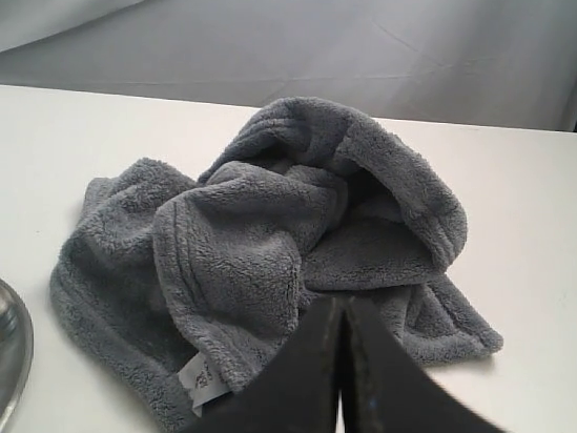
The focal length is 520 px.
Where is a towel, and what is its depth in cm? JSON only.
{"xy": [179, 267], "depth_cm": 30.9}
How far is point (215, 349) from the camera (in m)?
0.29
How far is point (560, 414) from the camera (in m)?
0.32
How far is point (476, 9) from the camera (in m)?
1.04
